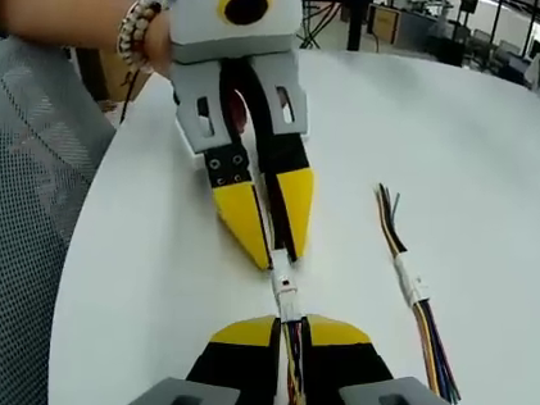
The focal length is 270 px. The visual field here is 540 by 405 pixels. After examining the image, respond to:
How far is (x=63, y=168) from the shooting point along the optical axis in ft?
0.678

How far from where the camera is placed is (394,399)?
0.165 ft

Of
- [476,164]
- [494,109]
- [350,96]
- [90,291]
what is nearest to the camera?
[90,291]

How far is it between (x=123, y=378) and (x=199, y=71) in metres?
0.182

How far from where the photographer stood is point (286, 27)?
13.4cm

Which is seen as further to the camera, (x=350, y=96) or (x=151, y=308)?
(x=350, y=96)

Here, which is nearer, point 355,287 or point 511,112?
point 355,287

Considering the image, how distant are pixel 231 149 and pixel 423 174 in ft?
0.574

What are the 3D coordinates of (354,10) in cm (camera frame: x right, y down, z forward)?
(22.1, -51.8, 57.5)

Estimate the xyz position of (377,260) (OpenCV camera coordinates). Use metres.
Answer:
(0.067, 0.037, 0.158)

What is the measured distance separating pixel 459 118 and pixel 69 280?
1.570ft

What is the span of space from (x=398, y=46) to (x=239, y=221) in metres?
4.899

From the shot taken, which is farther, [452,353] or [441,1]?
[441,1]

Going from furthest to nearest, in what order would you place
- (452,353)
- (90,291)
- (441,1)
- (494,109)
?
(441,1), (494,109), (90,291), (452,353)

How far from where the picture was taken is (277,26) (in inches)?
5.17

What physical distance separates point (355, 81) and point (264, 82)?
28.4 centimetres

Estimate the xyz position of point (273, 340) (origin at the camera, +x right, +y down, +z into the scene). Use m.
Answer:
(0.001, 0.051, 0.091)

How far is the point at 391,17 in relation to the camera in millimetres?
3412

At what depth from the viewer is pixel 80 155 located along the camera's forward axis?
23.0 cm

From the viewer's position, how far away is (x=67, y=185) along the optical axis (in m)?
0.208

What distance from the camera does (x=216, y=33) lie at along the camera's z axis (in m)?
0.127

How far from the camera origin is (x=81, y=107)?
0.240 metres

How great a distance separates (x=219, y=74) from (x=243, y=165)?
62 millimetres
